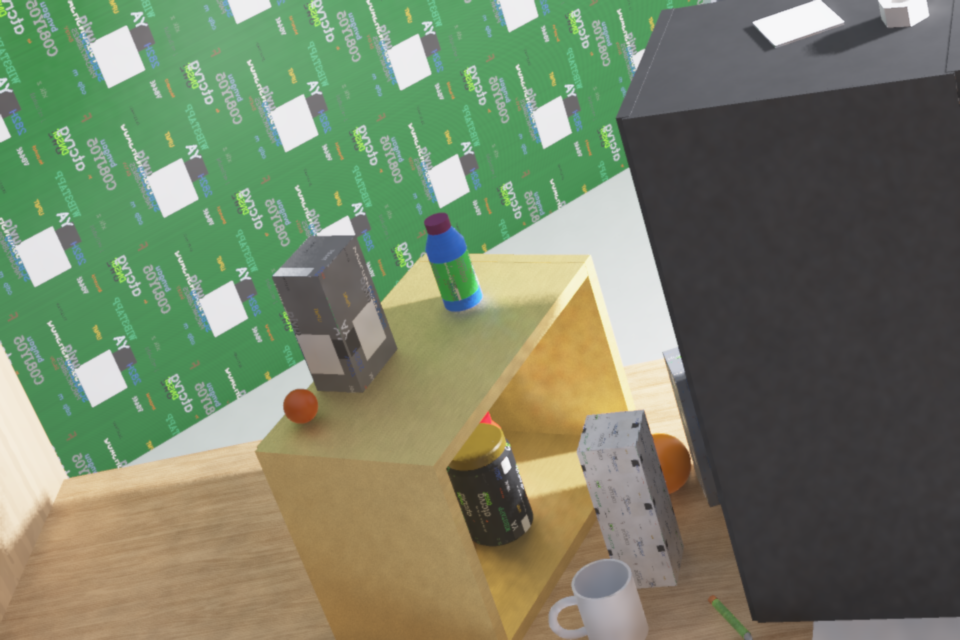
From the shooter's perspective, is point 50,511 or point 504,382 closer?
point 504,382

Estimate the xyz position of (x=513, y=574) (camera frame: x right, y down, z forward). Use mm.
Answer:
(40, 302, 2100)

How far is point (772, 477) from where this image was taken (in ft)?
5.960

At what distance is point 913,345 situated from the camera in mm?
1683

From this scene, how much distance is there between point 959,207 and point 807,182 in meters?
0.136

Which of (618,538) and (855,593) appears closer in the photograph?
(855,593)

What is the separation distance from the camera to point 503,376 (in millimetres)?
1973

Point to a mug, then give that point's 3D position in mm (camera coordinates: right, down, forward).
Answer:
[603, 604], at (134, 309, 1921)

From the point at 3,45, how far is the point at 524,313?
6.581 ft

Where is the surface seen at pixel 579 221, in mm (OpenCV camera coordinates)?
(254, -251, 4514)

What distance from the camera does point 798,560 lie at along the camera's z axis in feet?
6.135

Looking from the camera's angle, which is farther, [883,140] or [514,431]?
[514,431]

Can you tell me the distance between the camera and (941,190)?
1584 mm

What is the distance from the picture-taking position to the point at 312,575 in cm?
206.6

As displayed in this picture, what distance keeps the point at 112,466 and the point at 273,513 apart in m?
1.825

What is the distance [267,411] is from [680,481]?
7.031 feet

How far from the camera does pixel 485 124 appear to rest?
4401mm

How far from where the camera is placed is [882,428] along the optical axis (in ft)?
5.729
